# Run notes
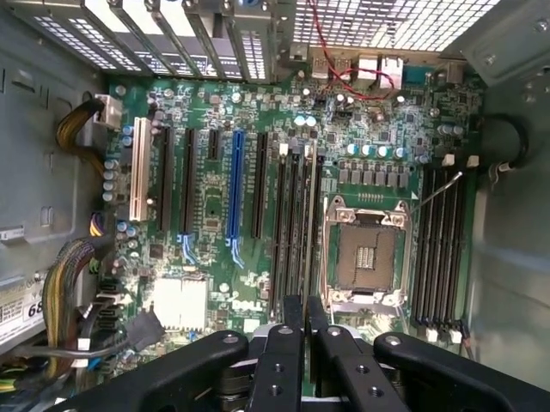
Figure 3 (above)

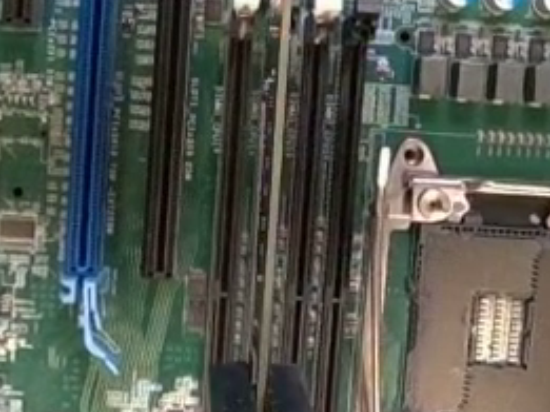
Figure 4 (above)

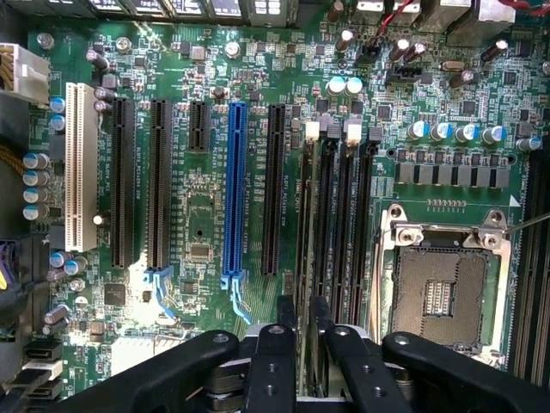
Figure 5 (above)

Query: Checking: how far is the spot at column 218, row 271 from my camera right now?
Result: Depth: 188mm.
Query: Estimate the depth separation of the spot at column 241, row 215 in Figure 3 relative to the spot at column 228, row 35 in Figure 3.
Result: 86mm farther.
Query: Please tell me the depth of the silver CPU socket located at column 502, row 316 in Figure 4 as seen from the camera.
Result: Estimated at 239mm.
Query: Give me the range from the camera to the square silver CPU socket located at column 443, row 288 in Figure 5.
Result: Its depth is about 187mm.
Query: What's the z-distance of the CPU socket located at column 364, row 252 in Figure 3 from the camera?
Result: The camera is 292mm from the CPU socket located at column 364, row 252 in Figure 3.
